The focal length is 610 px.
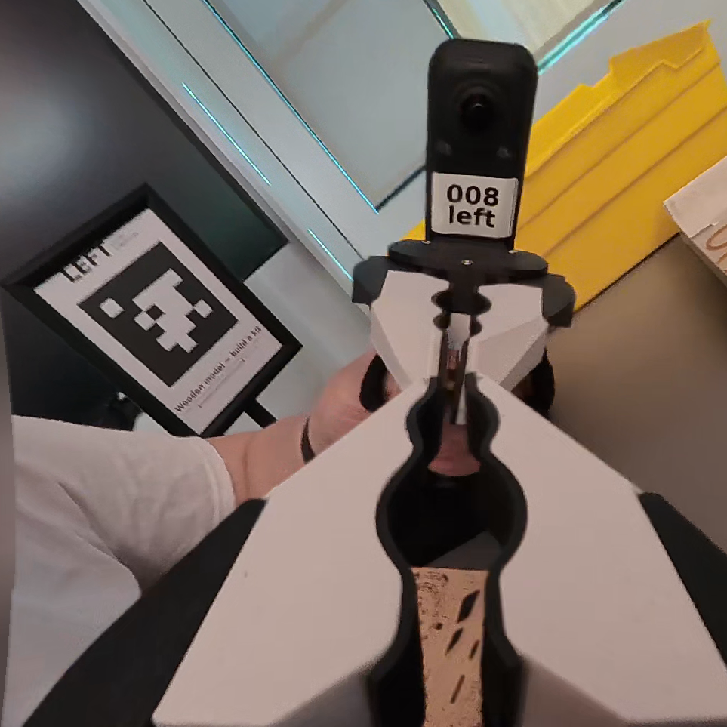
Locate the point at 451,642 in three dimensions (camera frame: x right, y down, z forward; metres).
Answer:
(0.037, 0.117, 0.238)

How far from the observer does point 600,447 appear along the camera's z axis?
29.6cm

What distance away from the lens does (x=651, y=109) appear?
0.391 metres

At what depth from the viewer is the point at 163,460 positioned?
0.466m

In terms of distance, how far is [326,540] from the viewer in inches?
3.42

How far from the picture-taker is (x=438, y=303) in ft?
0.744

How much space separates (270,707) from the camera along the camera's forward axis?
0.209ft

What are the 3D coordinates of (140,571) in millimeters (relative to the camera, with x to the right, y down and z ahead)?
(-150, 148, 434)

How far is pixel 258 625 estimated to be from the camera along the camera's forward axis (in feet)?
0.244

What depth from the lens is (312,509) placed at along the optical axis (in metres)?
0.093

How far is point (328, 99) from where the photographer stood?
2836mm
